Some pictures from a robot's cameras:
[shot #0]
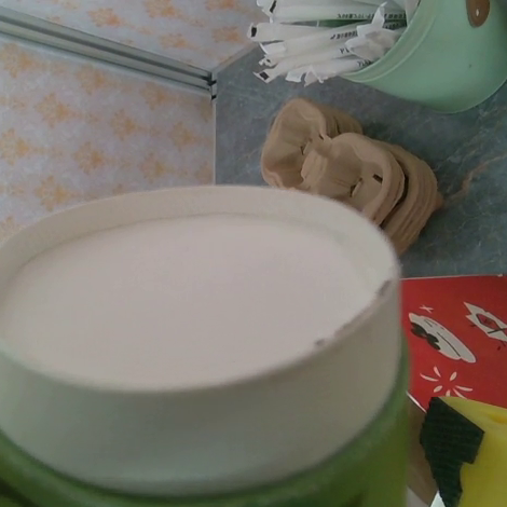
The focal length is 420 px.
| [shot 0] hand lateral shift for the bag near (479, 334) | right: 16.6 cm |
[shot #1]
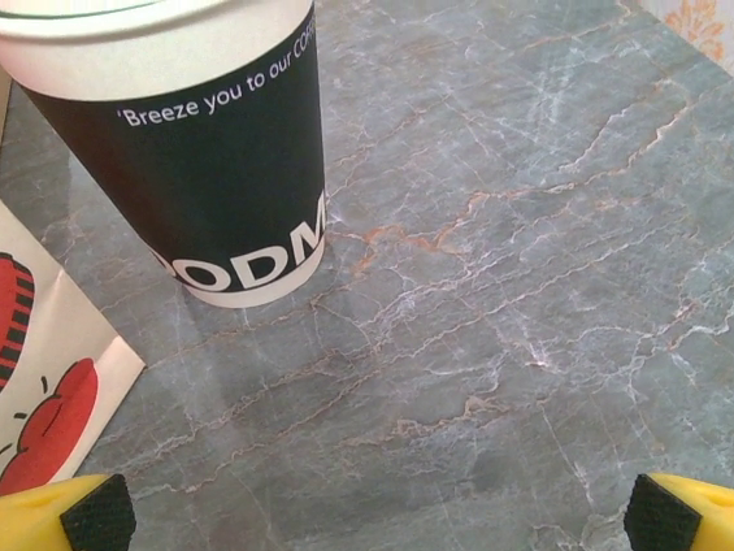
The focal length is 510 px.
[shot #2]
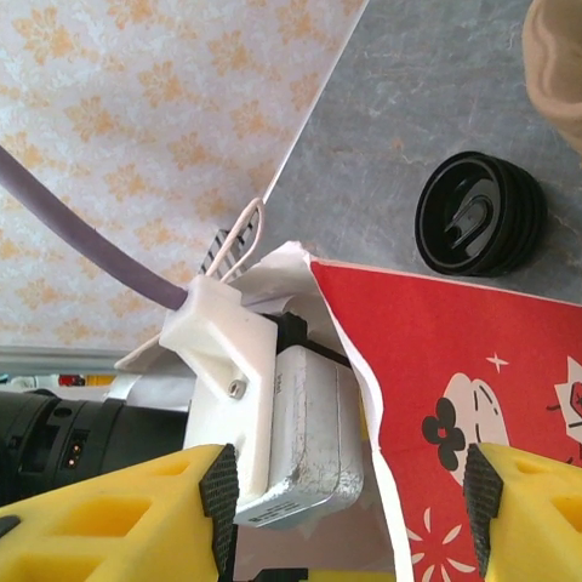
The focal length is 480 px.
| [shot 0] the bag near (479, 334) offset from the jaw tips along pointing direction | 14.5 cm |
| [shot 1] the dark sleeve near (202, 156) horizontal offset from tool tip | left: 4.7 cm |
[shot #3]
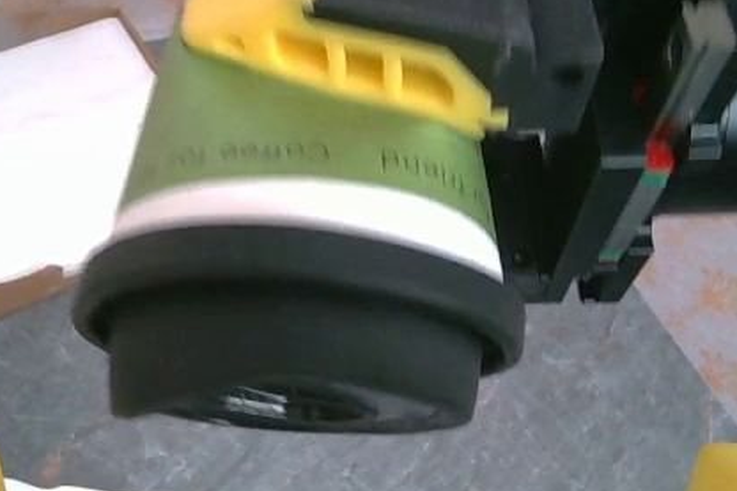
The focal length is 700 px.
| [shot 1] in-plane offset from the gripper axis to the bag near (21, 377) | left: 8.9 cm, up: 0.2 cm |
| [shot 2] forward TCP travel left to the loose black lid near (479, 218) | 25.2 cm |
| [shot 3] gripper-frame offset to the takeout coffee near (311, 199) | left: 0.5 cm, up: 2.7 cm, forward: 3.0 cm |
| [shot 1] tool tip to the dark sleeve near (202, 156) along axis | 6.9 cm |
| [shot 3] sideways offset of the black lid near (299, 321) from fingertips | left: 0.7 cm |
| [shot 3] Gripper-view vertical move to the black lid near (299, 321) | up |
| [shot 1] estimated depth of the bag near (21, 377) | 12.6 cm |
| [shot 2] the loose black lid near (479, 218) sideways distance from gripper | right: 9.2 cm |
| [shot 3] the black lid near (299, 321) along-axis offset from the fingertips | 1.9 cm |
